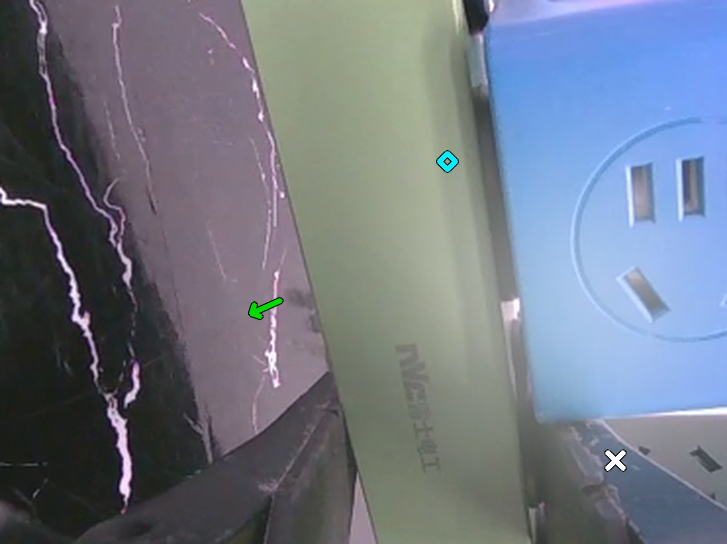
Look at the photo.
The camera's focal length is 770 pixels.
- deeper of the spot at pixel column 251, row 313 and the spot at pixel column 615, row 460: the spot at pixel column 251, row 313
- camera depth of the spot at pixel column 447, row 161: 11 cm
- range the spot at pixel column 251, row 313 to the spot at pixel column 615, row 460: 10 cm
